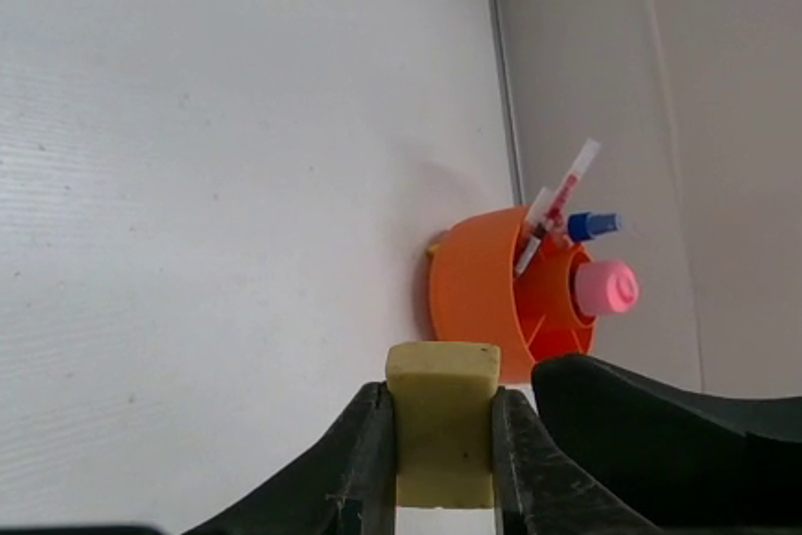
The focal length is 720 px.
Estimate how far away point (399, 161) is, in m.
0.580
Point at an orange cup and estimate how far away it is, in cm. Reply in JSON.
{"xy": [526, 316], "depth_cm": 56.7}
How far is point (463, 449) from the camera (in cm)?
14.4
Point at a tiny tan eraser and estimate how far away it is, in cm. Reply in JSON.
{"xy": [441, 384], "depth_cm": 13.9}
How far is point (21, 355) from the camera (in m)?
0.328
